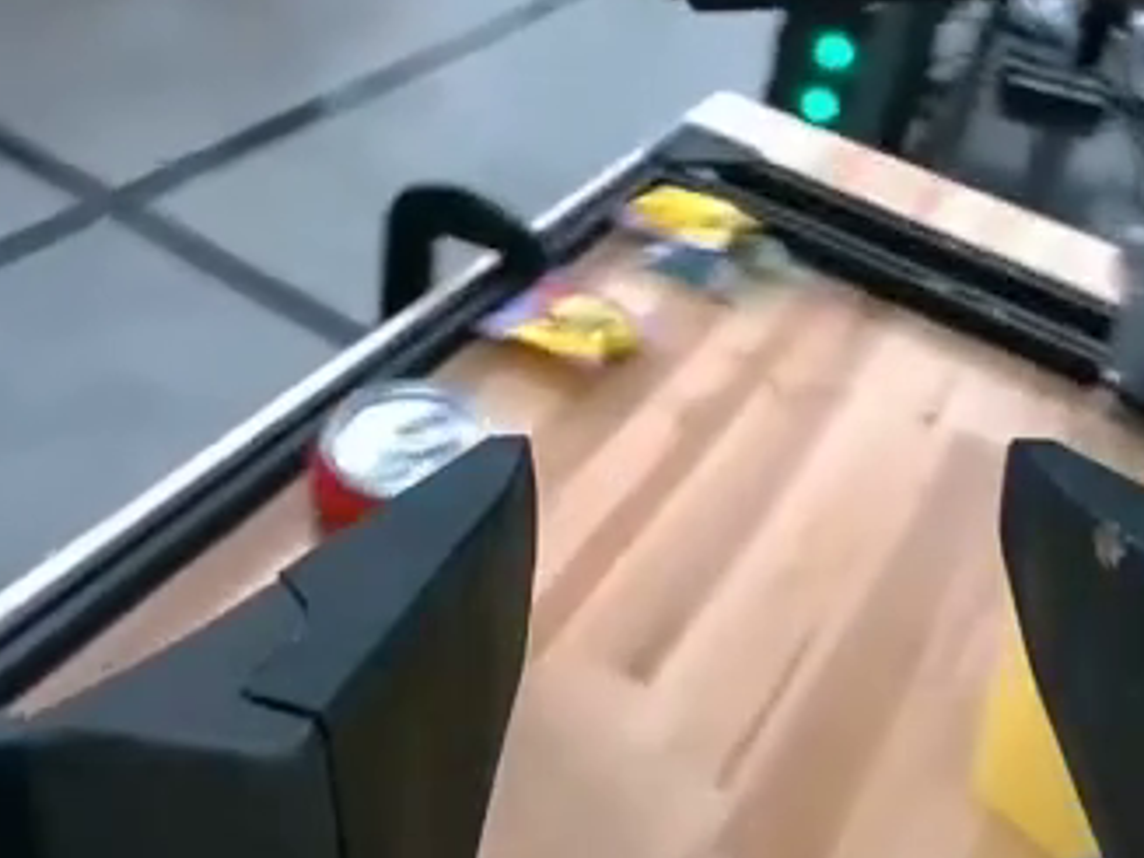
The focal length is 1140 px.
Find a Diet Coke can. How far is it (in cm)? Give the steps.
Pixel: (404, 429)
Opposite edges: (313, 485), (451, 396)
Size in pixels = √((451 - 313)² + (485 - 396)²) = 164 px
Real size ≈ 5.5 cm
Depth = focal length × real size / size in pixels = 1140 × 5.5 / 164 = 38.2 cm
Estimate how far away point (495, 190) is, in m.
2.427
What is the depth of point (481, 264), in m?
0.643
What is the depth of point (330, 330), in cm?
196.5
